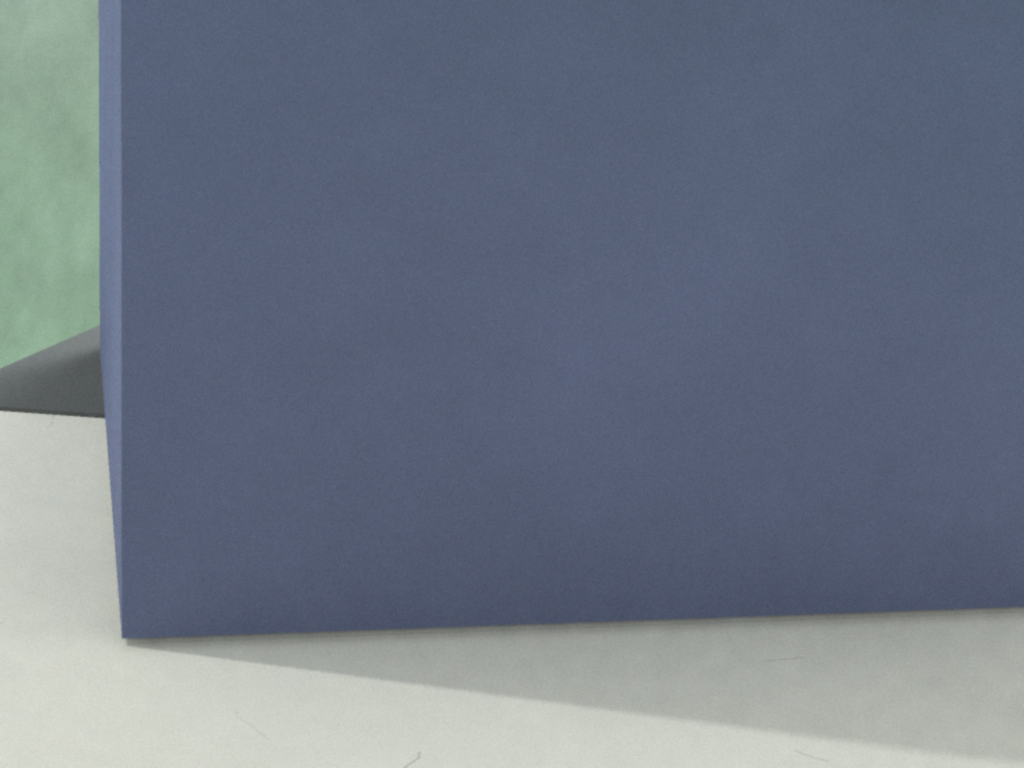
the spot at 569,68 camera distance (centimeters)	44.2
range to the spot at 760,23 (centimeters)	45.0
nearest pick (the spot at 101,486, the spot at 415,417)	spot at 415,417
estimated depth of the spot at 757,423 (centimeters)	47.0
